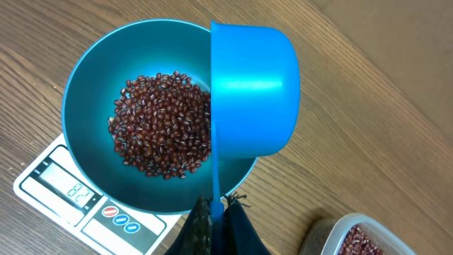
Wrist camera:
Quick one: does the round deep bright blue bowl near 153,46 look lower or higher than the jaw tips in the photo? Higher.
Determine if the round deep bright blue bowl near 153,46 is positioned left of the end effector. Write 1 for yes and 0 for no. 1
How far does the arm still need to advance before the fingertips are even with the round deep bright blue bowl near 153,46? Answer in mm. 168 mm.
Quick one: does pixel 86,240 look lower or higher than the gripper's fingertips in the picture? Lower.
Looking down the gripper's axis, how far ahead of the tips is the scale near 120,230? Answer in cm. 10.2 cm.
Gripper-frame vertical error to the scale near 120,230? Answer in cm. 13.0 cm down.
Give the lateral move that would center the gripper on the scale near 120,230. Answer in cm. 11.1 cm left.
